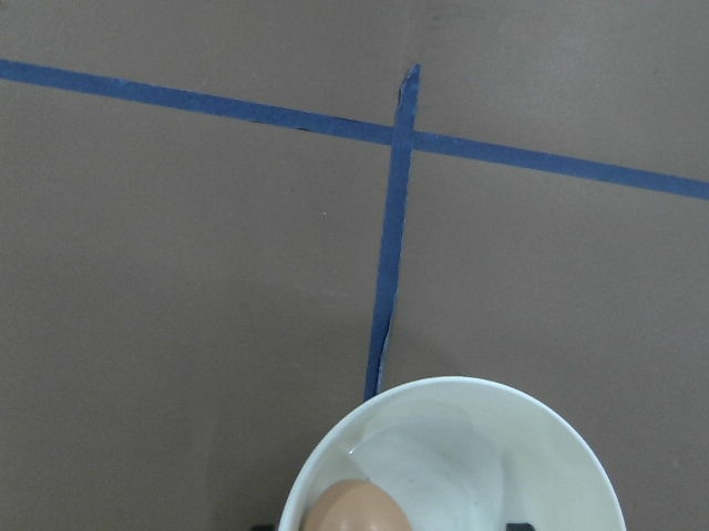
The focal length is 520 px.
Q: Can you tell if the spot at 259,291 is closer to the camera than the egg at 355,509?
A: No
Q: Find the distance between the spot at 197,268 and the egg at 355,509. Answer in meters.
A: 0.118 meters
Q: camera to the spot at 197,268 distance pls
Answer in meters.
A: 0.225 meters
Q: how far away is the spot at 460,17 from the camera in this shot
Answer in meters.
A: 0.268 meters
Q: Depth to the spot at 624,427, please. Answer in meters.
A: 0.235 meters
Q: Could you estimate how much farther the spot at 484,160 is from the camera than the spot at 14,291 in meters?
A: 0.039 meters
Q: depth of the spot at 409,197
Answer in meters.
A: 0.244 meters
